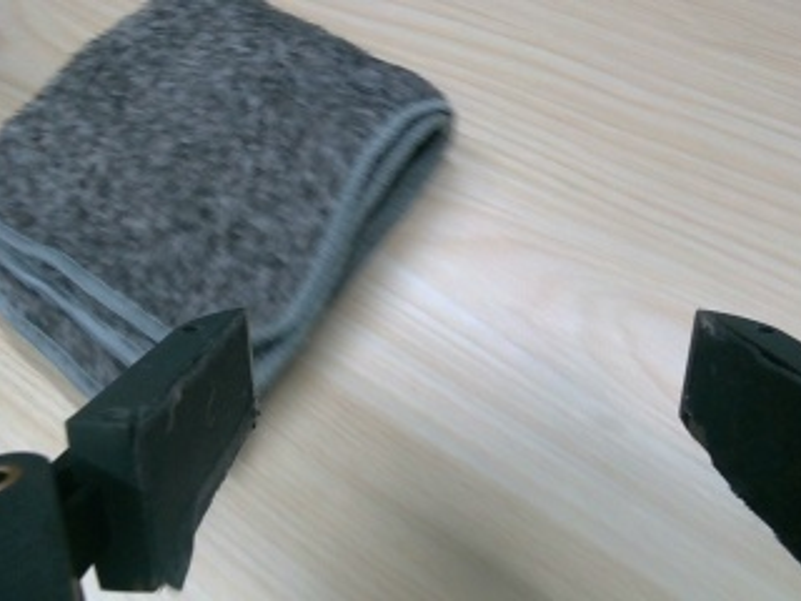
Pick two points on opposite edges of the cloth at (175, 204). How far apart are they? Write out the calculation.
Actual size ≈ 14.6 cm
Endpoints: (40, 349), (332, 36)
Size in the image = √((332 - 40)² + (349 - 36)²) = 428 px
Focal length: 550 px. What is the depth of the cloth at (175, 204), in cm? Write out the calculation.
Distance = focal length × actual size / size in the image = 550 × 14.6 / 428 = 18.8 cm
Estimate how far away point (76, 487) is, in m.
0.064
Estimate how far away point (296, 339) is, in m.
0.161
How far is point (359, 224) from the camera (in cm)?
17.6
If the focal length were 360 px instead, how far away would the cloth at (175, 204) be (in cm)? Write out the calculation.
Distance = focal length × actual size / size in the image = 360 × 14.6 / 428 = 12.3 cm
